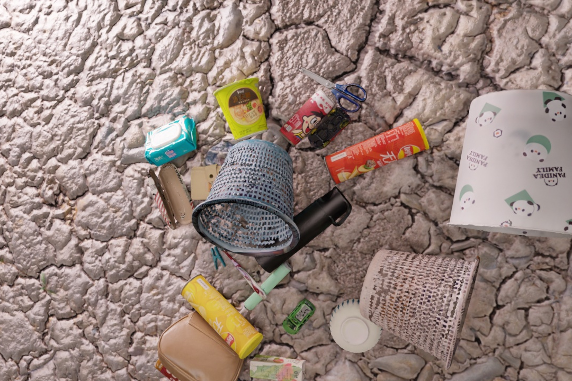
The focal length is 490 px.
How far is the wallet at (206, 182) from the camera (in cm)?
118.1
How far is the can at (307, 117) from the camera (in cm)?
110.6
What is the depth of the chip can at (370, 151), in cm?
105.8
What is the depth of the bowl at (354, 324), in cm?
107.0
